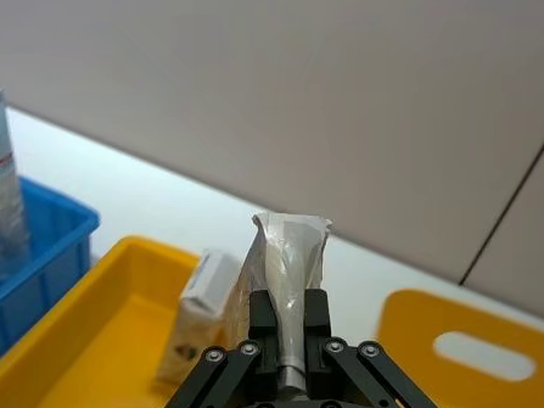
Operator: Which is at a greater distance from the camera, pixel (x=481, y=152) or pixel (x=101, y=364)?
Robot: pixel (x=481, y=152)
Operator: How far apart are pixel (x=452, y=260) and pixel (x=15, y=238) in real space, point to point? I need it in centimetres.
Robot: 46.2
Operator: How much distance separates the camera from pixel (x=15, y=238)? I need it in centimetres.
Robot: 41.1
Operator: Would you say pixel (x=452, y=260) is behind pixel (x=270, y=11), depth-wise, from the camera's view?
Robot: yes
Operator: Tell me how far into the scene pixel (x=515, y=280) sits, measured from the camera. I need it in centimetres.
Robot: 54.5
